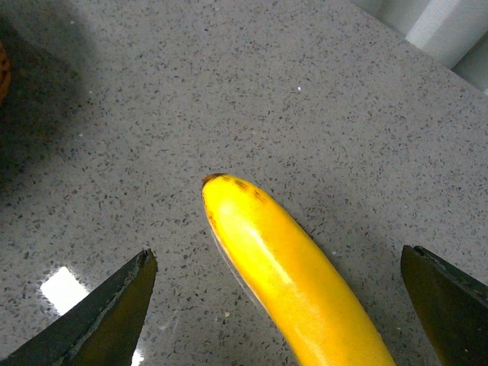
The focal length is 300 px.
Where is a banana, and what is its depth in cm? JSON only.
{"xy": [324, 323], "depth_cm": 11.4}
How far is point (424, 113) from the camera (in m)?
0.201
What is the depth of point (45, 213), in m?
0.166
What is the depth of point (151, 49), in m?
0.211
